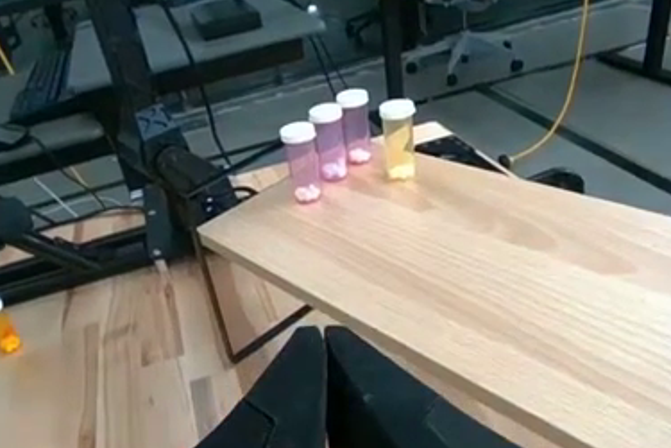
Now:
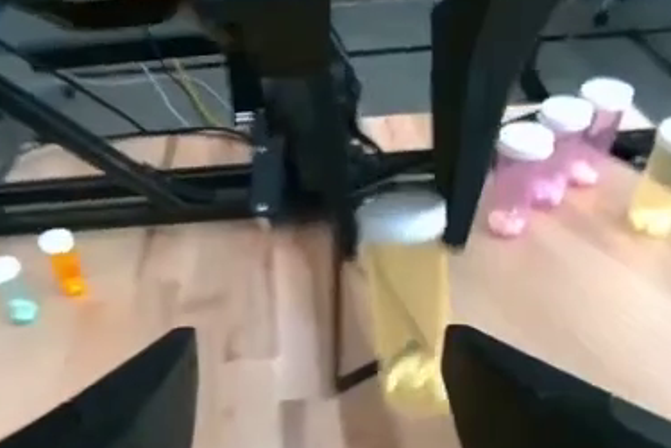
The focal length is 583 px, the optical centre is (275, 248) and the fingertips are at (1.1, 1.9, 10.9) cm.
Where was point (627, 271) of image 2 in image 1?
[389, 203]
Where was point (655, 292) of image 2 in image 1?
[406, 210]
